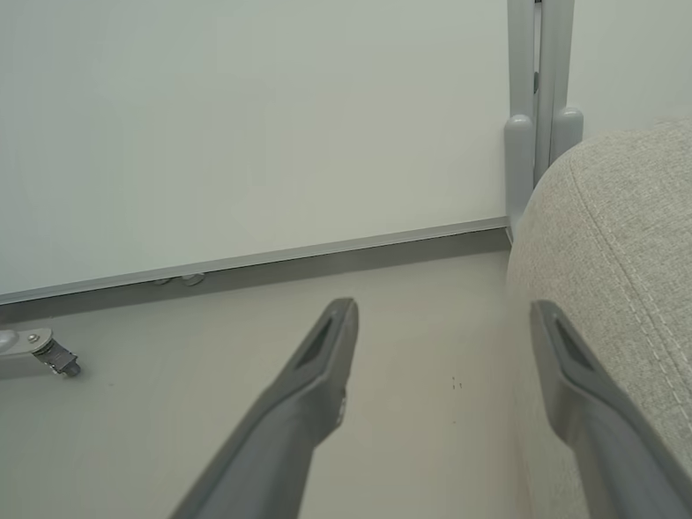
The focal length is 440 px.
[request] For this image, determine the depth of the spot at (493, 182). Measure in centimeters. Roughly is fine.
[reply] 62 centimeters.
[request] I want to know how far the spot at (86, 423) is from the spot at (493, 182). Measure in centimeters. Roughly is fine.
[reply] 67 centimeters.
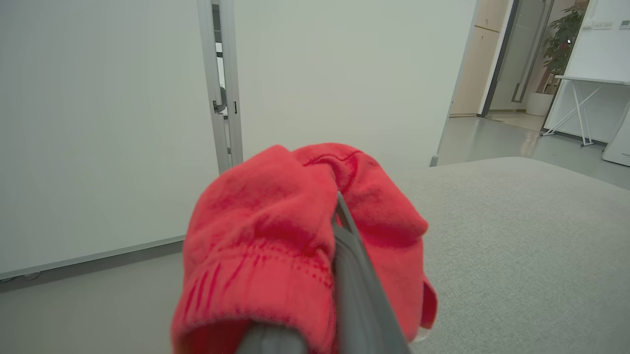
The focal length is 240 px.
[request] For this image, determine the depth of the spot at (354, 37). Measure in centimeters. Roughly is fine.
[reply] 77 centimeters.
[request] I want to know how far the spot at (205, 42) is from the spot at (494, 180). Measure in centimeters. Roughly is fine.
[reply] 81 centimeters.
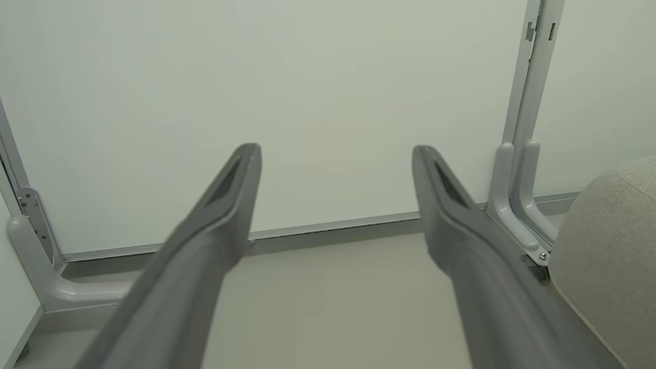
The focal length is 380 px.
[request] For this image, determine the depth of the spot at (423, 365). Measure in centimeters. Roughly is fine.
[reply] 65 centimeters.
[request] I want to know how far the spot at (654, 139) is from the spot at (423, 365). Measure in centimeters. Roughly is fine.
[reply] 83 centimeters.
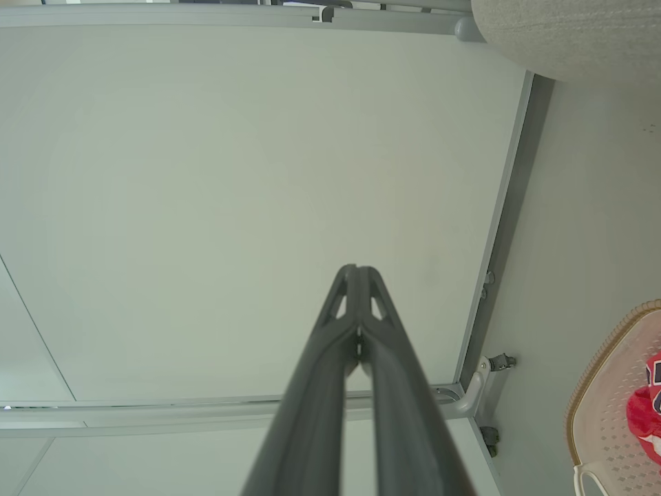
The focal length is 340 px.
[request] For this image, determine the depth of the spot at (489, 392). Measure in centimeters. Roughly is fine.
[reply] 95 centimeters.
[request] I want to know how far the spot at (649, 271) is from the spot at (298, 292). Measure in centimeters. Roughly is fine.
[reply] 69 centimeters.
